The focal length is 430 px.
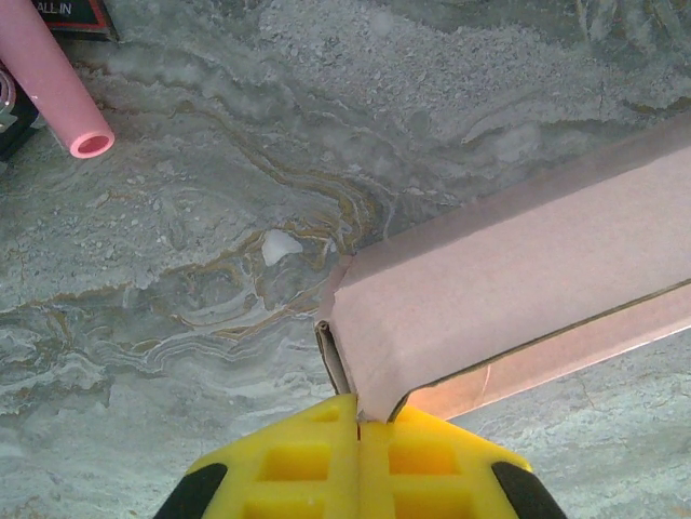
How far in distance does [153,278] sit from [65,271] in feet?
0.174

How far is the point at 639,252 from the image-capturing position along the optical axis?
0.094 metres

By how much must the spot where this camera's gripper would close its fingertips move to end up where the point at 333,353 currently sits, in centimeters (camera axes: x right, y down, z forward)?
(-0.5, -1.4, 0.1)

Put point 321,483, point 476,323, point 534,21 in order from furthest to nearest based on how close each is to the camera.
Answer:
point 534,21
point 476,323
point 321,483

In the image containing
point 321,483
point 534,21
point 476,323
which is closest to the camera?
point 321,483

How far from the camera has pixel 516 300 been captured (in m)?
0.090

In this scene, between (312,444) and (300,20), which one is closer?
(312,444)

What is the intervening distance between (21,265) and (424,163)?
234 millimetres

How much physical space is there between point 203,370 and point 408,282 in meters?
0.172

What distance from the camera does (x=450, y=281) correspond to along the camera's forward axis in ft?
0.322

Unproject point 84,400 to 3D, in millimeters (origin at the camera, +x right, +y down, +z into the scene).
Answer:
(-152, 80, 240)

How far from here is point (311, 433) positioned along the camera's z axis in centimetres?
7.3

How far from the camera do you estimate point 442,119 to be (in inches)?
8.53

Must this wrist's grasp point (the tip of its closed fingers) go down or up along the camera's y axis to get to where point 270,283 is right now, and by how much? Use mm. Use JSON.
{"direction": "up", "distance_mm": 22}

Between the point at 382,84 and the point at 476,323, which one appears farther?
the point at 382,84

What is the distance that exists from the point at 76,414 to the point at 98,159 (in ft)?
0.478

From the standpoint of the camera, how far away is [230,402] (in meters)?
0.232

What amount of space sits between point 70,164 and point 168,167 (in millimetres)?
58

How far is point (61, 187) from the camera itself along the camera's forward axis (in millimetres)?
236

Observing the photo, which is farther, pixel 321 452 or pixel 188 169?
pixel 188 169

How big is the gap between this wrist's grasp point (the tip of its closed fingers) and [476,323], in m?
0.033

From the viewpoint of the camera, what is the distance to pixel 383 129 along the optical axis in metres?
0.219

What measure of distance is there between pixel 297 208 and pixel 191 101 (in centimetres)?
8.2

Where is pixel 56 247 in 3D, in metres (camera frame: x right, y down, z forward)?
(-0.167, -0.007, 0.238)

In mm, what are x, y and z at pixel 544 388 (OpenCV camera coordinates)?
(100, 66, 217)

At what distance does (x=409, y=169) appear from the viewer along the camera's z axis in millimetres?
219

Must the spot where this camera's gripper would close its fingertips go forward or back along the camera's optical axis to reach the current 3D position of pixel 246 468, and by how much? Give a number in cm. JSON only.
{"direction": "back", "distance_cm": 3.1}
